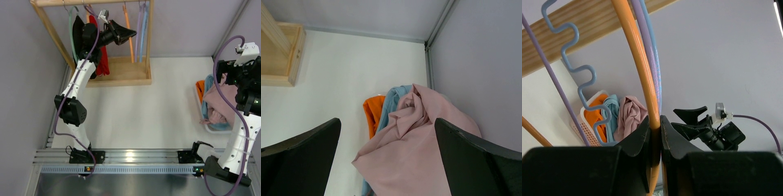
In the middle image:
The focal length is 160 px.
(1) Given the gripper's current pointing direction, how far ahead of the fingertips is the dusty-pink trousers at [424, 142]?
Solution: Approximately 0.040 m.
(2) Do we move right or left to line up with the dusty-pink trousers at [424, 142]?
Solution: Right.
